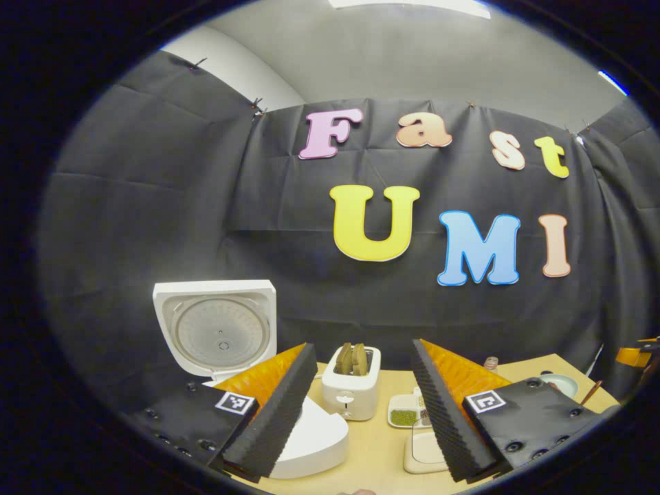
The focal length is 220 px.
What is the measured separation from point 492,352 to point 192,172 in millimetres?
1564

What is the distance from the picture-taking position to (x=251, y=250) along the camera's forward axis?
3.079ft

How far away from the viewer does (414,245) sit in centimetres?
78.4

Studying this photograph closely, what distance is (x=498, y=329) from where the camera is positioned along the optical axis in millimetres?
634

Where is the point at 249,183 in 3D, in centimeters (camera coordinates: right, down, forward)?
(-39.9, -34.8, 98.2)

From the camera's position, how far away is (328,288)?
85.2cm

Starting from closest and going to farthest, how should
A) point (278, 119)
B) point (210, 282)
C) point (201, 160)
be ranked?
point (210, 282) < point (201, 160) < point (278, 119)

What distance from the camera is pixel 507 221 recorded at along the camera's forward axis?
26.11 inches

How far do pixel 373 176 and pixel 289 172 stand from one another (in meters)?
0.383

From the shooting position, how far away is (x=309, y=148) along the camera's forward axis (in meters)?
0.932

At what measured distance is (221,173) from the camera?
0.922 m

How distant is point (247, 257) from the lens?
941 mm

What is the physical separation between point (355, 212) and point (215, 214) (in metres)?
0.641

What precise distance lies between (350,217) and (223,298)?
0.602m

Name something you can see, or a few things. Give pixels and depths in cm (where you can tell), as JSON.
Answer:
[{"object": "divided tray", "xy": [404, 416], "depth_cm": 40.0}, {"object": "white toaster", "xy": [352, 388], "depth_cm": 39.9}, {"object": "white rice cooker", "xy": [315, 440]}]

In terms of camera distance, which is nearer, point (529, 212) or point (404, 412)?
point (404, 412)

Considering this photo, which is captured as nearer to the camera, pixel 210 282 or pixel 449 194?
pixel 210 282

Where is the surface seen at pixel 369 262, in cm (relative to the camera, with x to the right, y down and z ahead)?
(15.0, 6.4, 82.2)
